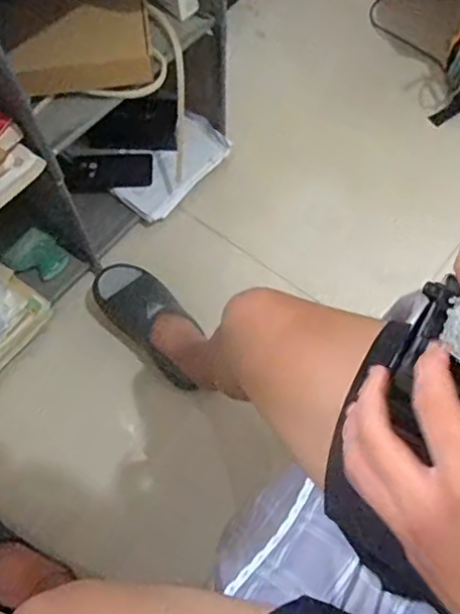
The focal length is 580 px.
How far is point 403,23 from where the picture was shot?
4.541ft

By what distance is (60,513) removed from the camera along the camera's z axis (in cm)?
99.5

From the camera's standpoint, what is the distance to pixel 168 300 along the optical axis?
1.05m

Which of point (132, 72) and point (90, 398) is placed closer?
point (132, 72)

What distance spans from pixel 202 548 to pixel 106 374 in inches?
13.90

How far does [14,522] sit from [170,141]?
2.539 ft

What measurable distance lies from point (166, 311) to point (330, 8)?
0.95m

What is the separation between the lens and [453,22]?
1341mm

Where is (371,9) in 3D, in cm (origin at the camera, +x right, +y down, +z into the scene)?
(35.0, -73.6, 142.8)

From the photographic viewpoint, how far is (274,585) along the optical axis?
1.608 ft

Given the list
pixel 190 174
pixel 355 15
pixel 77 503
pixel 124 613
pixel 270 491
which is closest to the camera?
pixel 124 613

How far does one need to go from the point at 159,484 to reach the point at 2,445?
0.29 meters

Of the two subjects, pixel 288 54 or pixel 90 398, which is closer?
pixel 90 398

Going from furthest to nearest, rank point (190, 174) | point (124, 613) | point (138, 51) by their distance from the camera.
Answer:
point (190, 174), point (138, 51), point (124, 613)

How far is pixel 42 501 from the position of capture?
3.285ft

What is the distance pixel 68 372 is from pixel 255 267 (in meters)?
0.41

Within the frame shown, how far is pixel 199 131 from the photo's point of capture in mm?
1195

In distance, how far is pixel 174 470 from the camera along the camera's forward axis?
1.05m

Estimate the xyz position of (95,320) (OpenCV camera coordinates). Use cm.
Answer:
(-26.1, 2.5, 112.0)

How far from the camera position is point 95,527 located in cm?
98.6

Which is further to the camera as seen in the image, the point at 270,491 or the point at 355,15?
the point at 355,15

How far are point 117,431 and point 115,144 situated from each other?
586mm

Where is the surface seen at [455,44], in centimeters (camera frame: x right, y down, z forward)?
(52.3, -61.0, 135.0)
